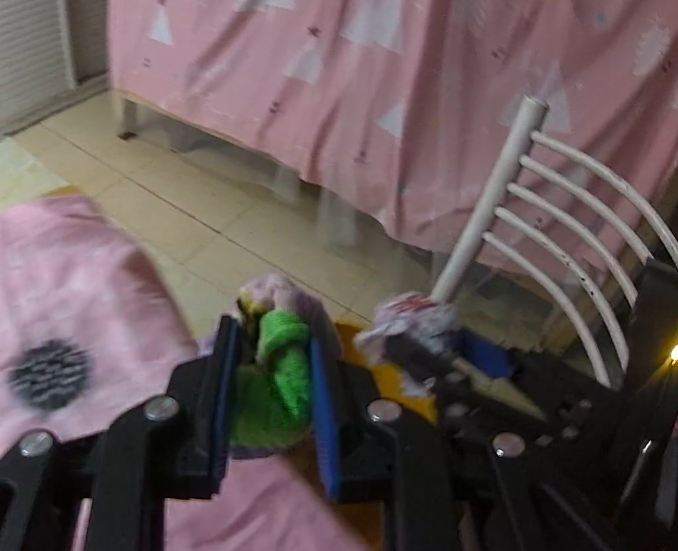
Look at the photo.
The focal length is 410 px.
In terms of distance to the camera, which is greater: the spot at (348, 476) or the counter at (11, 296)? Use a full sentence.
=> Looking at the spot at (348, 476) and the counter at (11, 296), the one further back is the counter at (11, 296).
Depth of the spot at (617, 221) from the viewer? Give it in cm. Use a full sentence.
=> In camera coordinates, the spot at (617, 221) has a depth of 35.5 centimeters.
When you look at this photo, can you tell me which of the two, the spot at (87, 185) or the spot at (343, 148), is positioned farther away from the camera that took it? Use a full sentence.
=> Comparing the spot at (343, 148) and the spot at (87, 185), the more distant object is the spot at (87, 185).
How far back from the lens is the spot at (479, 268)? Give it in cm. Use a full sentence.
=> The range from the camera to the spot at (479, 268) is 116.3 centimeters.
Which is farther away in this picture, the spot at (292, 522) or the spot at (55, 139)? Use a full sentence.
=> When the spot at (292, 522) and the spot at (55, 139) are compared by camera distance, the farther is the spot at (55, 139).
I want to know how far the counter at (11, 296) is from the spot at (617, 221). Give it in cm. Use a full sentence.
=> The straight-line distance between the counter at (11, 296) and the spot at (617, 221) is 53.3 centimeters.
